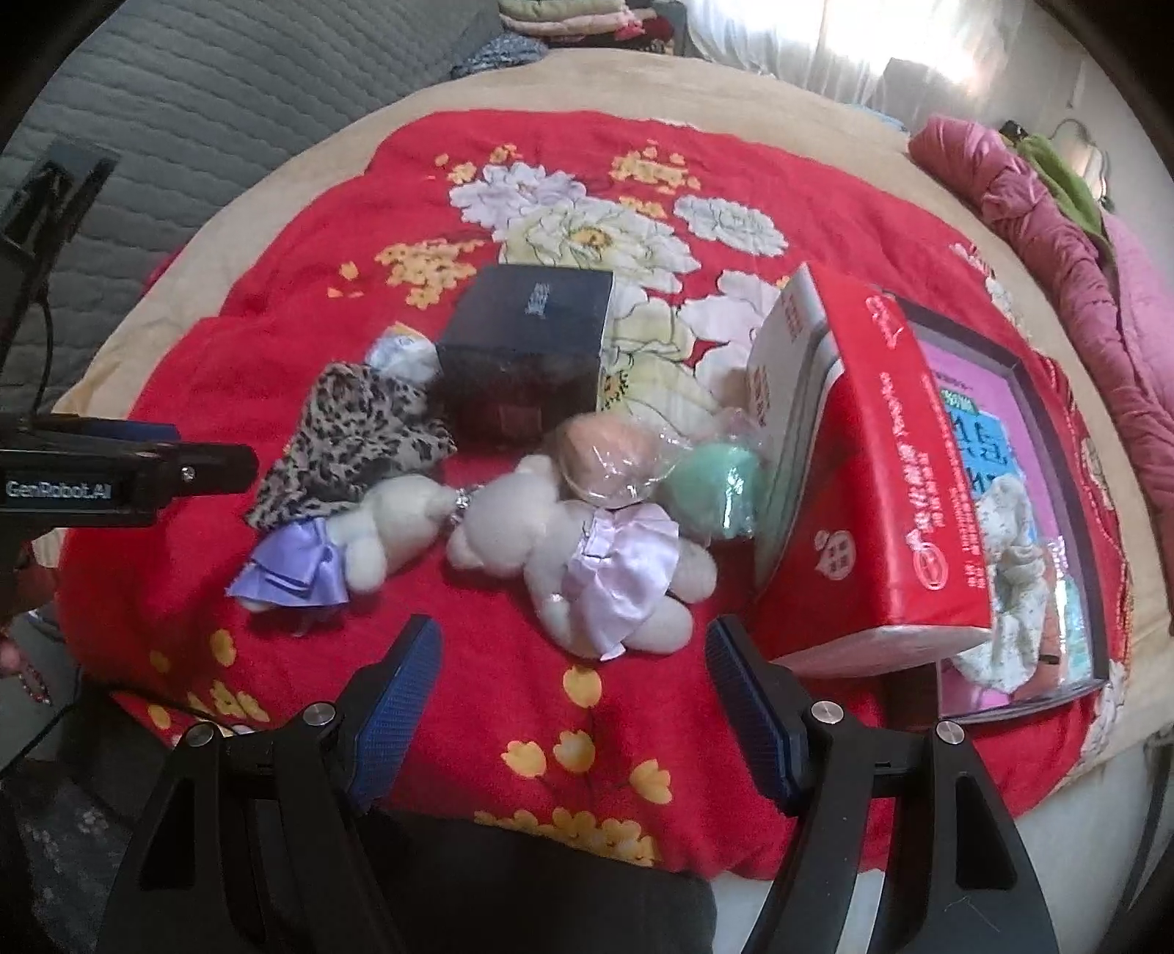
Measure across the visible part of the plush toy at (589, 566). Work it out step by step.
True size ≈ 10.0 cm
Edges: (468, 506), (692, 618)
Apparent size = √((692 − 468)² + (618 − 506)²) = 250 px
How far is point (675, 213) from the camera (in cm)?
34.8
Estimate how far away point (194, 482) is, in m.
0.11
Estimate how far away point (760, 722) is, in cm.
7.8
